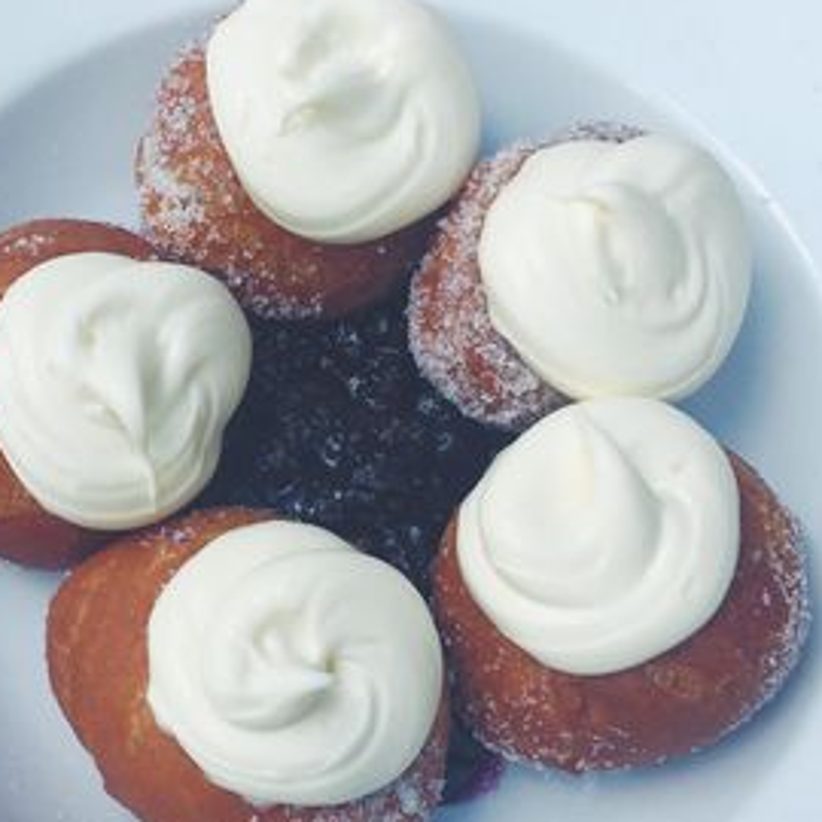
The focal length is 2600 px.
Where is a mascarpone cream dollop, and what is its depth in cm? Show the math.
Location: (601, 534)
Edges: (488, 619), (720, 449)
Size in the image = √((720 - 488)² + (619 - 449)²) = 288 px
True size ≈ 4.5 cm
Depth = focal length × true size / size in the image = 2600 × 4.5 / 288 = 40.6 cm
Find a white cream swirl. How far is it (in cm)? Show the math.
Location: (293, 665)
Edges: (162, 595), (424, 738)
Size in the image = √((424 - 162)² + (738 - 595)²) = 298 px
True size ≈ 4.5 cm
Depth = focal length × true size / size in the image = 2600 × 4.5 / 298 = 39.3 cm
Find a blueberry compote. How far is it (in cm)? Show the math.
Location: (360, 455)
Edges: (299, 327), (494, 777)
Size in the image = √((494 - 299)² + (777 - 327)²) = 490 px
True size ≈ 8.4 cm
Depth = focal length × true size / size in the image = 2600 × 8.4 / 490 = 44.6 cm
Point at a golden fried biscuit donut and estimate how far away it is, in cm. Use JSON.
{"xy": [168, 768], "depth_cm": 40.4}
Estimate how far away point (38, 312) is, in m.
0.415
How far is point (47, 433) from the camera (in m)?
0.412
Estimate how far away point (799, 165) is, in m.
0.454
